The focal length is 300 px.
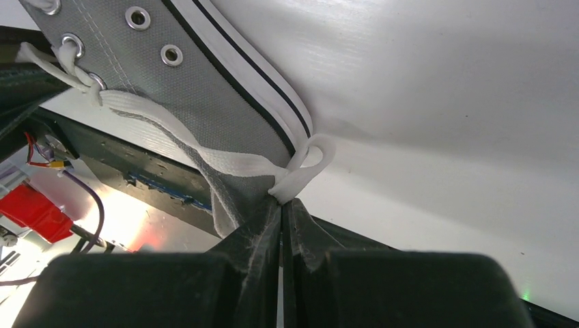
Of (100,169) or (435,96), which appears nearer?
(435,96)

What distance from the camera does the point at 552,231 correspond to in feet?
0.497

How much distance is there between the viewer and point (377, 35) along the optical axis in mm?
122

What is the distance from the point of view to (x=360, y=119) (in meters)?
0.156

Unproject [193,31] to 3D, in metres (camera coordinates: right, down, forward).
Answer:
(-0.041, -0.057, 0.128)

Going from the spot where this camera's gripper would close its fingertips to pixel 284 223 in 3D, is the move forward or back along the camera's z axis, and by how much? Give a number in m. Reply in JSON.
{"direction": "back", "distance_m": 0.038}

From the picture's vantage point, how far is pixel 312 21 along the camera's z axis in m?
0.130

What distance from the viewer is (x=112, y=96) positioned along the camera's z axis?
0.120 metres

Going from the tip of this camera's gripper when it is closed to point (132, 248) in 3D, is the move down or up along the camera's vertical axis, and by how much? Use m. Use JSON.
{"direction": "down", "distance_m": 0.202}

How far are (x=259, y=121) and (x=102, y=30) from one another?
0.240 ft

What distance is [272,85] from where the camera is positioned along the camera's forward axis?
149 millimetres

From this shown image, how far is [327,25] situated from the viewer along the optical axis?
0.128 meters

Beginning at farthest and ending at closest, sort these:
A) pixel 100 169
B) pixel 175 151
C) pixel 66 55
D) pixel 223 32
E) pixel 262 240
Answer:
pixel 100 169
pixel 175 151
pixel 223 32
pixel 66 55
pixel 262 240

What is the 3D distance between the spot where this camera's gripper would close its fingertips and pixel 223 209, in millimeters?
30

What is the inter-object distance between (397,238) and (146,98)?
18.8 cm

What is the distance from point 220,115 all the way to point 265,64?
4.1 cm

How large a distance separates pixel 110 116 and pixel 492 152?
30.6 centimetres

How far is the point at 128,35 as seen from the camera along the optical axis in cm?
11.7

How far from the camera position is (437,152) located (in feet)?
0.489

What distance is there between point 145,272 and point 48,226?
3.350 ft

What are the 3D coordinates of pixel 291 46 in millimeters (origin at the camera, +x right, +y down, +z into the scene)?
(2, -56, 143)

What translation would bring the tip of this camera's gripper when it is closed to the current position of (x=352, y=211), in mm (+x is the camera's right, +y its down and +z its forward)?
(51, 18, 69)

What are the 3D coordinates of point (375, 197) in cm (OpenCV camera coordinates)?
(5.9, 2.3, 19.6)

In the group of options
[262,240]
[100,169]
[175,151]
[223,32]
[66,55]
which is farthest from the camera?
[100,169]

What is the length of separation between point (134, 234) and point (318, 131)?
581 millimetres

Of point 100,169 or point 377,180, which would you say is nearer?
point 377,180
